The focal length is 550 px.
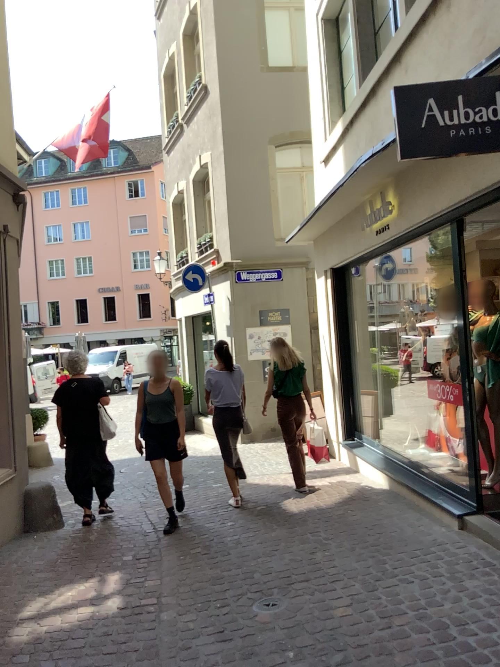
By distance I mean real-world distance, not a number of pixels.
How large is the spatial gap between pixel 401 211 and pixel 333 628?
3214mm

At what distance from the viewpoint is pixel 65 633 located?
2.99 m

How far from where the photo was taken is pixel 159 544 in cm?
458

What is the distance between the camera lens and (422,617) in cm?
281

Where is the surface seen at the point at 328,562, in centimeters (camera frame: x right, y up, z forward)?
(51, -154, 369)

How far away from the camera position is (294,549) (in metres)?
4.03

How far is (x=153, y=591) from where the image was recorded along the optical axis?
3.54 metres

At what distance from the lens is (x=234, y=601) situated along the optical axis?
327 cm

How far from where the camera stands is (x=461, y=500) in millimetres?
4285

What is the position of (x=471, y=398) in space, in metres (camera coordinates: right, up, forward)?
(1.60, -0.49, 4.02)

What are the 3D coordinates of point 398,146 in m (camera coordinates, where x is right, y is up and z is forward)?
(0.75, 0.94, 2.80)

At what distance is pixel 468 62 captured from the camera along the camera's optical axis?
3402 millimetres

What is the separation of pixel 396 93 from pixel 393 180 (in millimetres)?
1729

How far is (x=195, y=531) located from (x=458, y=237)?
10.6 feet

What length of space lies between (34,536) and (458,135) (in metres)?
4.64

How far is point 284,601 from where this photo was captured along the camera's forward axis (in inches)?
125
